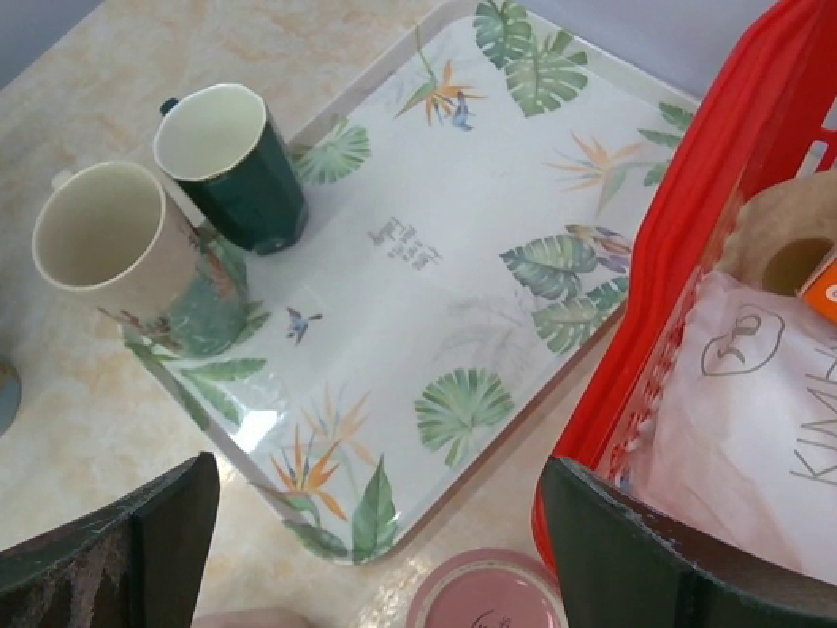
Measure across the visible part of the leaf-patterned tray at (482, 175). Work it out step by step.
True size: about 45.3 cm
Opposite edges: (230, 458), (619, 60)
Apparent size = sqrt((619 - 230)^2 + (458 - 60)^2) = 557 px
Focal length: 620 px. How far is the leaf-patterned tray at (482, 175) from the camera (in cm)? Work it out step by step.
Distance from the camera = focal length * true size / apparent size = 620 * 45.3 / 557 = 50.4 cm
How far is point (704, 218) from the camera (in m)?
0.213
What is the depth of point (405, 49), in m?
0.562
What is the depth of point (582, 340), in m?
0.436
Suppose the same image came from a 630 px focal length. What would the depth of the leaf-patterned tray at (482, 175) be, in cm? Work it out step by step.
Distance from the camera = focal length * true size / apparent size = 630 * 45.3 / 557 = 51.2 cm
